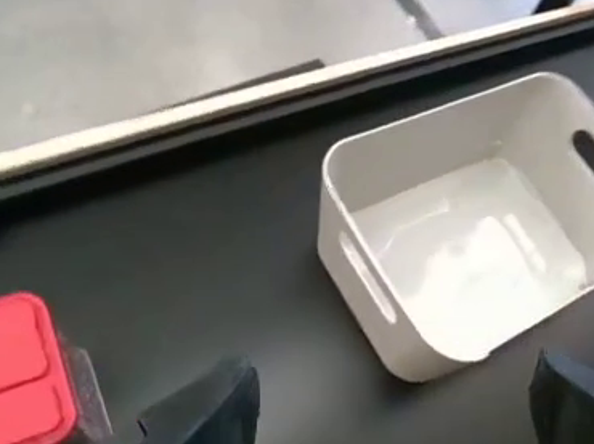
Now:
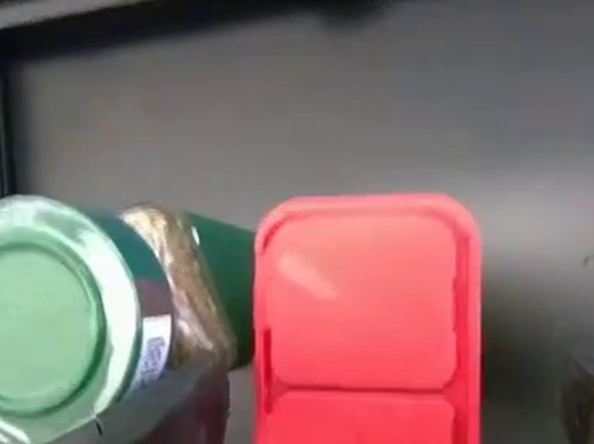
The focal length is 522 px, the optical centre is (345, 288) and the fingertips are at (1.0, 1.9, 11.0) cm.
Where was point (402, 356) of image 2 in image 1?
[14, 366]
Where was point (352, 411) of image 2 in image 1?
out of view
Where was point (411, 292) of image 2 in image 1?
[12, 335]
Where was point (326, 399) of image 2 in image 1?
out of view
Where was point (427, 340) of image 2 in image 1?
[27, 355]
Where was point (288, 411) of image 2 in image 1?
out of view
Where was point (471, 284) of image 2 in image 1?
[42, 326]
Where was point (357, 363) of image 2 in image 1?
out of view
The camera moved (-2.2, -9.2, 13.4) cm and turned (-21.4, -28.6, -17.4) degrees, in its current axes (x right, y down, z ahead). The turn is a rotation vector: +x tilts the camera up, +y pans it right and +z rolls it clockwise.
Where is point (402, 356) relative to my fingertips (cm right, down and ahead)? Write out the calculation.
Same point in image 1: (14, 366)
Lens distortion: small
With the camera's turn undone = (14, 366) rotated by (21.4, 28.6, 17.4) degrees = (325, 116)
Parallax in y = 116 − 356 = -240 px
Pixels from centre = 116 − 288 = -172 px
Depth = (focal length × move down − pixels from centre × move ahead) / parallax = (522 × (-9.2) − (-172) × 13.4) / (-240) = (-4802.4 − (-2304.8)) / (-240) = -2497.6 / (-240) = 10.4 cm
Right of the camera = (x − centre x) × depth / focal length = (402 − 345) × 10.4 / 522 = 1.1 cm
Down from the camera = (y − centre y) × depth / focal length = (356 − 288) × 10.4 / 522 = 1.4 cm
Offset = (right, down, depth) − fingertips = (1.1, 1.4, 10.4) − (1.0, 1.9, 11.0) = (0.1, -0.5, -0.6) cm
Between the fingers? yes
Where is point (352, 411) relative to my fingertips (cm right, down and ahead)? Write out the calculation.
Same point in image 1: out of view, so can't triangulate
Depth by eye ≈ 9.8 cm
Right of the camera = (x − centre x) × depth / focal length = (352 − 345) × 9.8 / 522 = 0.1 cm
Down from the camera = (y − centre y) × depth / focal length = (411 − 288) × 9.8 / 522 = 2.3 cm
Offset = (right, down, depth) − fingertips = (0.1, 2.3, 9.8) − (1.0, 1.9, 11.0) = (-0.9, 0.4, -1.2) cm
Between the fingers? yes
